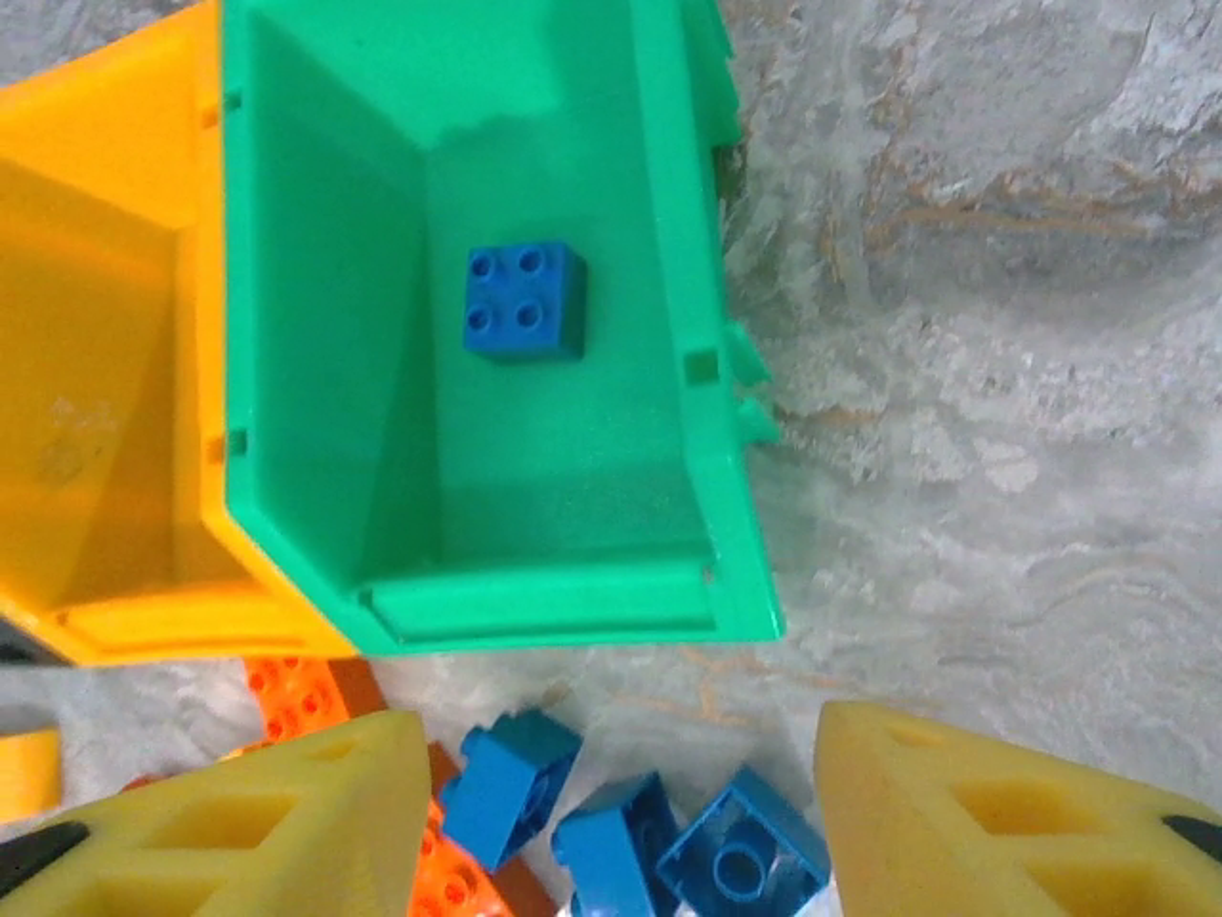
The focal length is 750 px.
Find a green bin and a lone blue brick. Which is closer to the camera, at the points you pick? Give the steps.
Green bin: pixel (554, 602), depth ≈ 18.5 cm
Lone blue brick: pixel (524, 300), depth ≈ 21.7 cm
Compare the depths: 18.5 < 21.7
Answer: green bin
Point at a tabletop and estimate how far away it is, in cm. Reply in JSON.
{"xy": [955, 383], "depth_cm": 19.5}
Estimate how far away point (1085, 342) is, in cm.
18.5
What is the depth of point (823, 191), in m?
0.21
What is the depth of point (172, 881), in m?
0.06
